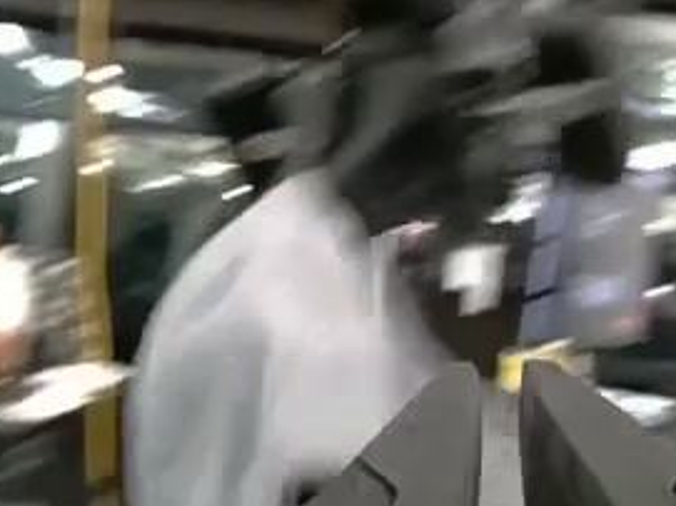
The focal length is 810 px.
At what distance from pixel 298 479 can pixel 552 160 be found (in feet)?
0.483

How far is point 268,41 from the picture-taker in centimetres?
352.3

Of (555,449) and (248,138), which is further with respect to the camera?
(248,138)

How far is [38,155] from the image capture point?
362.3 centimetres

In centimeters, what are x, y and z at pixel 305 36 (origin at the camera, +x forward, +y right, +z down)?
(341.4, -12.5, -90.7)

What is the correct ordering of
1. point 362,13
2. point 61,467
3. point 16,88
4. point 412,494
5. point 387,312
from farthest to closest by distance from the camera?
point 16,88
point 61,467
point 362,13
point 387,312
point 412,494

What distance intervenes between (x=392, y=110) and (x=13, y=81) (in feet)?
12.127

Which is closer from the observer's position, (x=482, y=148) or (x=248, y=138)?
(x=482, y=148)

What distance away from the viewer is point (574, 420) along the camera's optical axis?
83 mm

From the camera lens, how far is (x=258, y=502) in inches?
8.45

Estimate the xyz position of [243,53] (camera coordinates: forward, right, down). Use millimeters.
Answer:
(3561, -397, -863)

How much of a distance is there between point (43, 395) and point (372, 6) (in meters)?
2.216

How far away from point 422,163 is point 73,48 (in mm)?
3580

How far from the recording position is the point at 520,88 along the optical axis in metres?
0.278

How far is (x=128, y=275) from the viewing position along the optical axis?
3.640m

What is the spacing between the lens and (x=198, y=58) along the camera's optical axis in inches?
140.76

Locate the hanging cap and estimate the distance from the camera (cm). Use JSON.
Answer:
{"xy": [275, 385], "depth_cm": 22.2}

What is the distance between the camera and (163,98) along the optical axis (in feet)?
11.838
